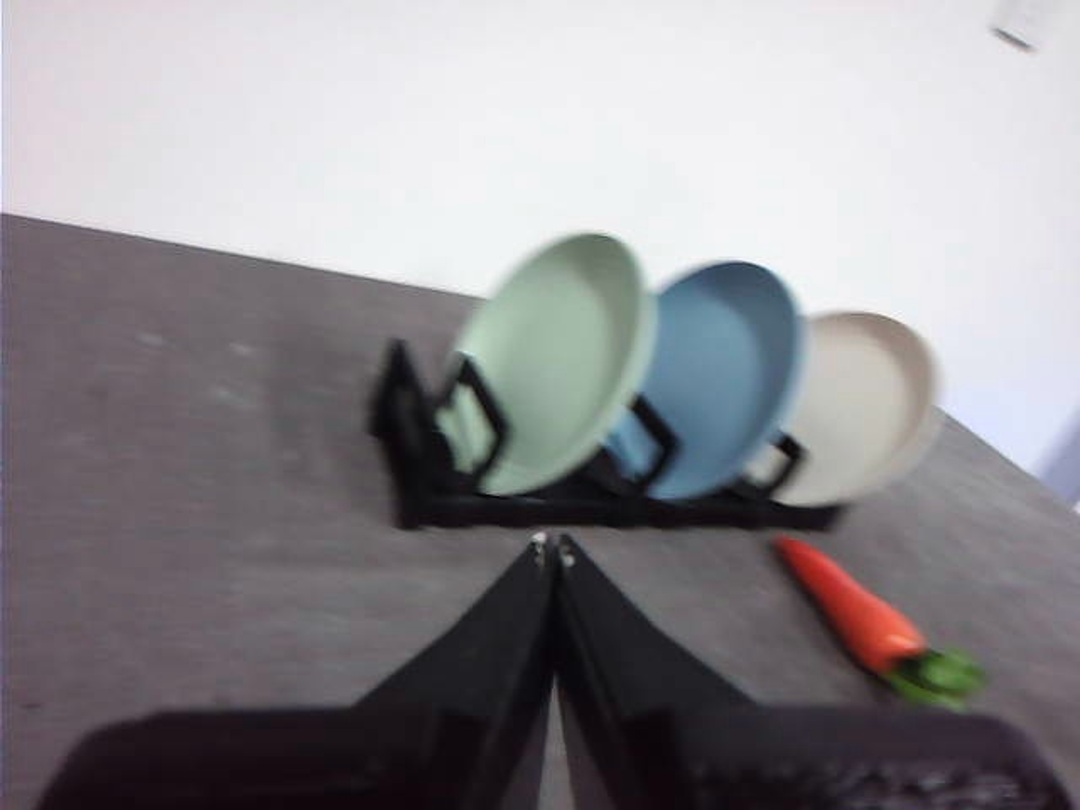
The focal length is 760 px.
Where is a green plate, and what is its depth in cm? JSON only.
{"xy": [554, 356], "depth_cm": 55.8}
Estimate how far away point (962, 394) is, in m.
1.36
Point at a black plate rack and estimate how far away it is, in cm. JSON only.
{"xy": [505, 500], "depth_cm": 52.6}
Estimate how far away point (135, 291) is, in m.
0.63
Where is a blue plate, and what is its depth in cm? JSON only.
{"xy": [726, 370], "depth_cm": 60.5}
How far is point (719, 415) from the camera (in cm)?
59.0
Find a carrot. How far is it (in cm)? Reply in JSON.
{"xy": [851, 608], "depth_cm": 54.2}
